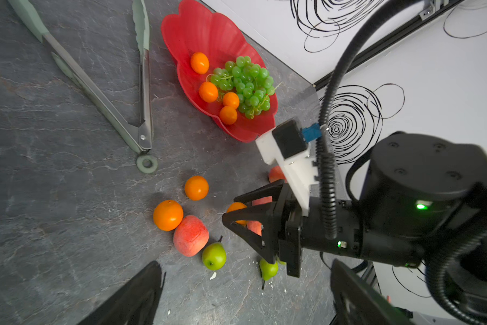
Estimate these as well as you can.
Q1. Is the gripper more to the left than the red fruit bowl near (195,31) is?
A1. No.

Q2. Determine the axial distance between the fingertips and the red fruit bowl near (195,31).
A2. About 0.332 m.

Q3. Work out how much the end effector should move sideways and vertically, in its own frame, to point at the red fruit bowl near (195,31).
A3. 0.088 m left, 0.142 m up.

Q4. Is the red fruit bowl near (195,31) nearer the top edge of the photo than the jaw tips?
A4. Yes.

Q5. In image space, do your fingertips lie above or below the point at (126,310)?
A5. Above.

